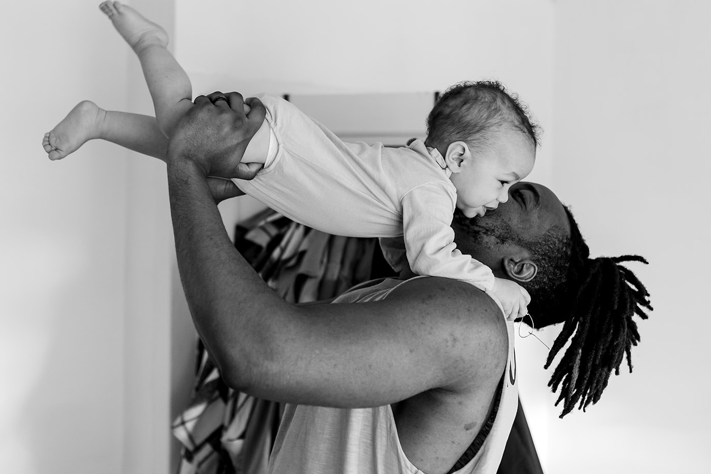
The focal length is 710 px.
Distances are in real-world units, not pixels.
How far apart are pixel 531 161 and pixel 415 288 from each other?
1.17 ft

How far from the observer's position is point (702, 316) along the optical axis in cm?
212

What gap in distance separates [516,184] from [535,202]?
0.25 ft

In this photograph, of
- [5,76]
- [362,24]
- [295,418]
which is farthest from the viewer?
[362,24]

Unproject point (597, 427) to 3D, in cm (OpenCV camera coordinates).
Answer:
(80, 63, 240)

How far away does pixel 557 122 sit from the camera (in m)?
2.51

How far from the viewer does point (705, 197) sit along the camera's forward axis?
2113 millimetres

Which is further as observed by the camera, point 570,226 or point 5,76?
point 5,76

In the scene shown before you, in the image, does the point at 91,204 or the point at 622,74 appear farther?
the point at 622,74

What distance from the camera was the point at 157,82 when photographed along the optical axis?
37.9 inches

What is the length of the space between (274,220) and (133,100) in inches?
20.1

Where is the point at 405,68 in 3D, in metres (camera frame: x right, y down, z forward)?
(0.15, -0.52, 2.22)

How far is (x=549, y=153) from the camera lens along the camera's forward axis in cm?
253

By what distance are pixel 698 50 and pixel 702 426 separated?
1.10 metres

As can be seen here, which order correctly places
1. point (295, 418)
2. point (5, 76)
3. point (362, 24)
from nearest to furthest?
point (295, 418)
point (5, 76)
point (362, 24)

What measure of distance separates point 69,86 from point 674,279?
1826mm

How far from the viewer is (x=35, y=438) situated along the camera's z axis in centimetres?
187

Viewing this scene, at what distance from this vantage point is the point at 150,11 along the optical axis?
6.19ft

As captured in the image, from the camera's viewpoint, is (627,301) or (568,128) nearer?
(627,301)

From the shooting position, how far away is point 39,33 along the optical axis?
1822mm

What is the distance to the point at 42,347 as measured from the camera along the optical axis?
1863 mm

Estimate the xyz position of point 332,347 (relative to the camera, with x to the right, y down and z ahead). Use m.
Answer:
(-0.02, 0.12, 0.75)

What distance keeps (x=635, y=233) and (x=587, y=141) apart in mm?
354
